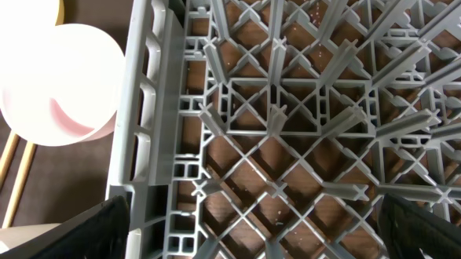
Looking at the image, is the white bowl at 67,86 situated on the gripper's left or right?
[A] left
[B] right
[A]

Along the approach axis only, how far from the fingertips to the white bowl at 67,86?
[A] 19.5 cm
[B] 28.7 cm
[A]

